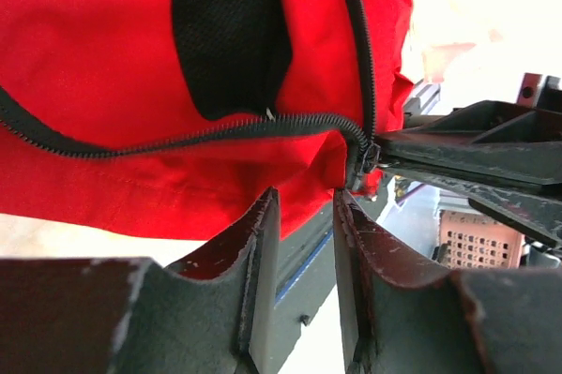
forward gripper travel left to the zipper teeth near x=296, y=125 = 0.014 m.
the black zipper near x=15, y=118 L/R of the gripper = Left.
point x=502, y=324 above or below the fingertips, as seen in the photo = Below.
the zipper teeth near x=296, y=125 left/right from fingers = Left by 0.004 m.
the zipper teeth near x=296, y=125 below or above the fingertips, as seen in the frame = Above.
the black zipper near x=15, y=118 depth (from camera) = 0.111 m.
